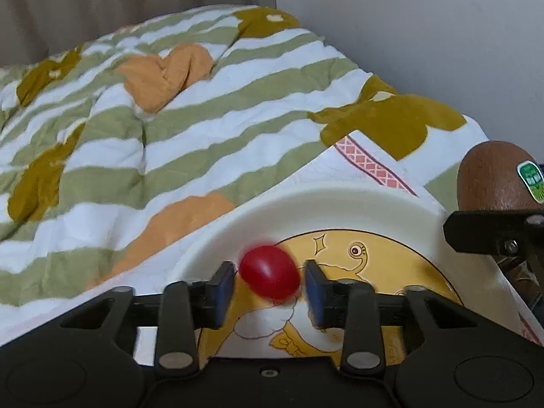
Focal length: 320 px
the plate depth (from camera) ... 19.0 cm
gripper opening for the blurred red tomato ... 3.4 cm
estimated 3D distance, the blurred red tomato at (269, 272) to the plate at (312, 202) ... 5.8 cm
